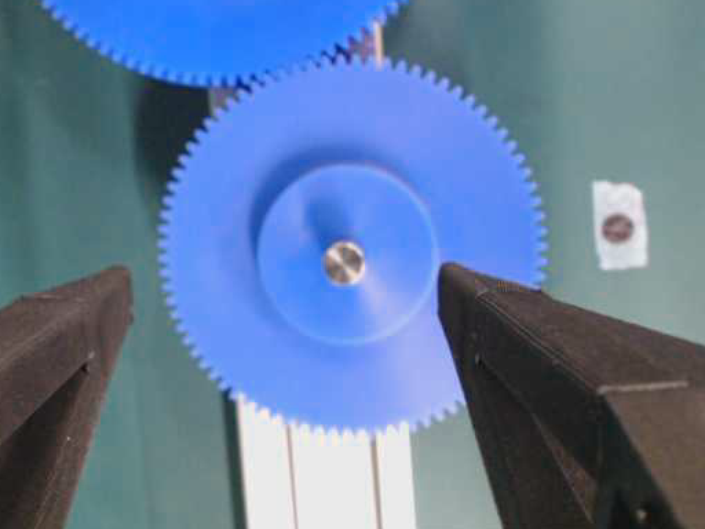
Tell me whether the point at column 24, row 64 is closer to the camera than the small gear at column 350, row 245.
no
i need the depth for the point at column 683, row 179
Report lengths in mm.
~330mm
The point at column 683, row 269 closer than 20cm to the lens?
no
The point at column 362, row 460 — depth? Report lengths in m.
~0.344m
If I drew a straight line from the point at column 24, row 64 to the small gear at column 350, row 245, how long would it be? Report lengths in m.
~0.187m
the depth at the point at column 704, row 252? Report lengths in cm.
~33.4cm
